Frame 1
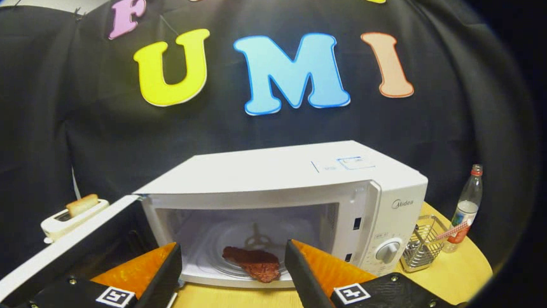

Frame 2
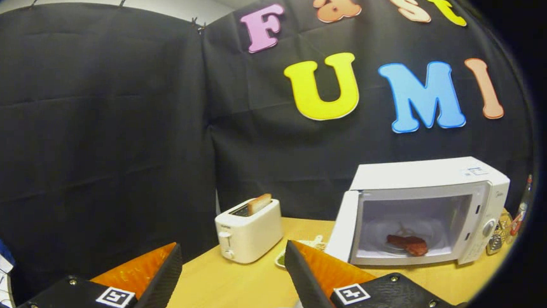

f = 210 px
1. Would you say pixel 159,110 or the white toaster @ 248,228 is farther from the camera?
pixel 159,110
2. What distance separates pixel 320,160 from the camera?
832 millimeters
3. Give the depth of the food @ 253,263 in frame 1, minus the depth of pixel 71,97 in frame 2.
-143 millimeters
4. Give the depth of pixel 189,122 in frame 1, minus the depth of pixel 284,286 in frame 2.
254 millimeters
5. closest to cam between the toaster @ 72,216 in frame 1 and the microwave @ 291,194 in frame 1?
the microwave
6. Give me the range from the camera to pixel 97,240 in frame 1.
135 millimeters
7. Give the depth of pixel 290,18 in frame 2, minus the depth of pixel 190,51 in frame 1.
223 millimeters
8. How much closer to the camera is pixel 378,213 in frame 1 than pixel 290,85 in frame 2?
671 millimeters
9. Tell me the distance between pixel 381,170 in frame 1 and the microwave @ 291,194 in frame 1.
123 millimeters
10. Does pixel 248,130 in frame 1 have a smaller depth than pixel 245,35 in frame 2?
yes
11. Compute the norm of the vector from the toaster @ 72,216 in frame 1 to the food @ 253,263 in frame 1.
421 millimeters
